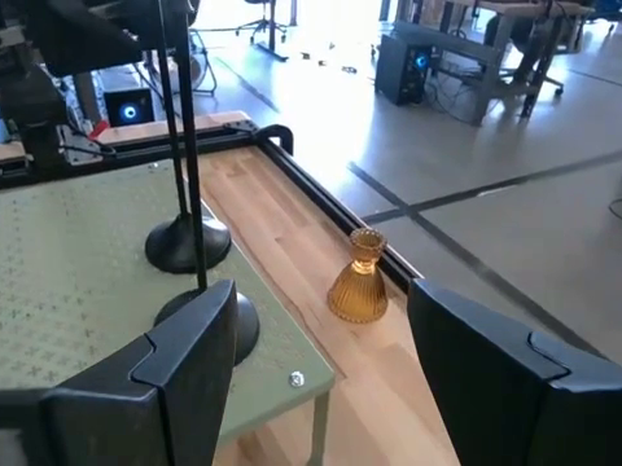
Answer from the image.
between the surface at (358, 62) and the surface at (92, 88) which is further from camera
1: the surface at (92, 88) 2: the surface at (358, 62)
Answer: 2
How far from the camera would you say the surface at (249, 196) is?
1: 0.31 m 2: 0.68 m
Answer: 2
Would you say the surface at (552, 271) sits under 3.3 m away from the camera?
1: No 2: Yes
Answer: 2
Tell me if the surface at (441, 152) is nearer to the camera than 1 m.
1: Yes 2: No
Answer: 2
